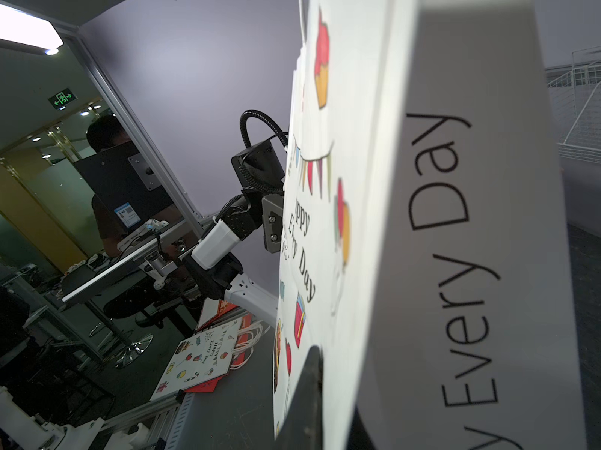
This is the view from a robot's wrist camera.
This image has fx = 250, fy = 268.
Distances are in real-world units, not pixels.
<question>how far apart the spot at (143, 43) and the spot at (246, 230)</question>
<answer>58.5 cm</answer>
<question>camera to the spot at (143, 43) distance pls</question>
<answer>66.4 cm</answer>
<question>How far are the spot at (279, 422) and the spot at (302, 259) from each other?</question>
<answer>10.1 cm</answer>
